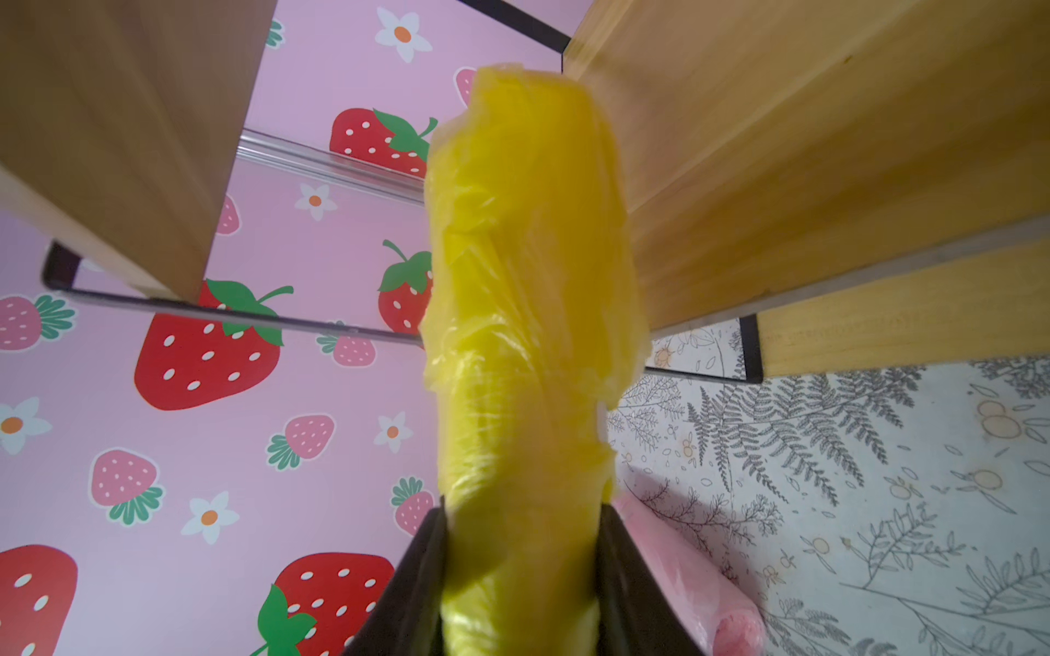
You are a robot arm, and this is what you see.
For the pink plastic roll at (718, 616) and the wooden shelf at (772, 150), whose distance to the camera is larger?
pink plastic roll
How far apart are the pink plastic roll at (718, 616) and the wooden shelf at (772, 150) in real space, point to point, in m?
0.260
